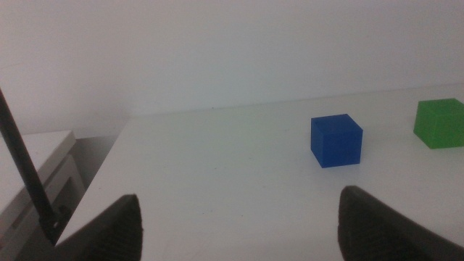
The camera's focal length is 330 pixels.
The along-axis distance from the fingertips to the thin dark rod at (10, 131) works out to 285 millimeters.
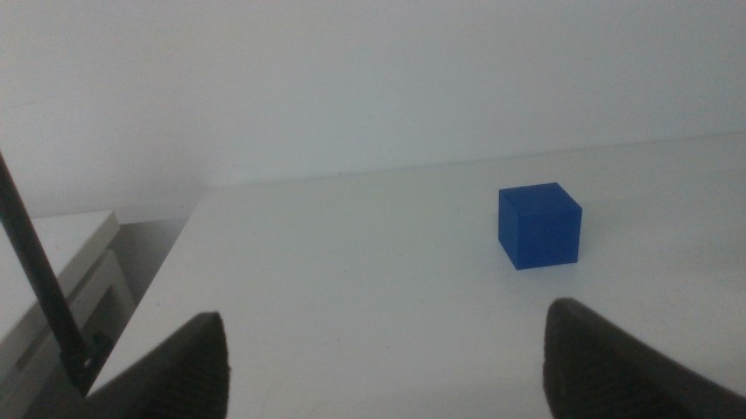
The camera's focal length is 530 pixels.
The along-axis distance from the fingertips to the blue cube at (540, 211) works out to 288 millimeters.
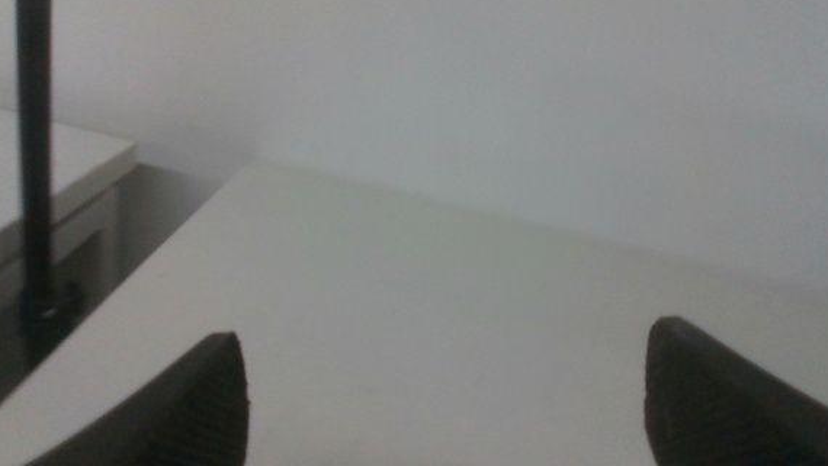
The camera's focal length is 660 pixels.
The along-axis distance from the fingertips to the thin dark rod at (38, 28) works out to 318 millimeters.
